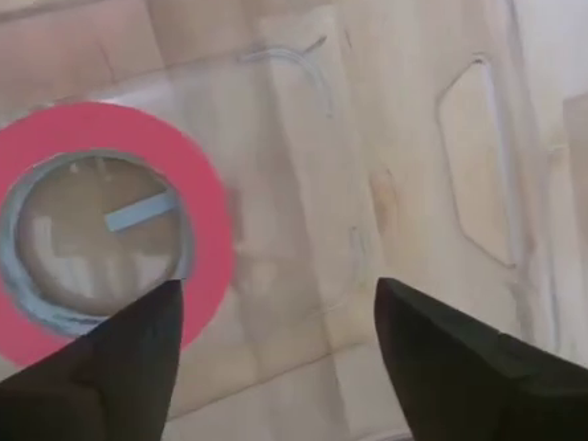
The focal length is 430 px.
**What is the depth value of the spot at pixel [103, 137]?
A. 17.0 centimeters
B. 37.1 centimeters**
A

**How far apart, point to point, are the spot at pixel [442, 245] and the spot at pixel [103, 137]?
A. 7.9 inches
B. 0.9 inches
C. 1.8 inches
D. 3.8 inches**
A

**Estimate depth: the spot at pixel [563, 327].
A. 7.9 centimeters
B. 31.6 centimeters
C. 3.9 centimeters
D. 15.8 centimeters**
B

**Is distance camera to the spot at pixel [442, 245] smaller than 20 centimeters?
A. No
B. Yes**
A

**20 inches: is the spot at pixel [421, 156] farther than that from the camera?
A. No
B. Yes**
A

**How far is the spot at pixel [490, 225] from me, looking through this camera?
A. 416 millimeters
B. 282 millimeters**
B

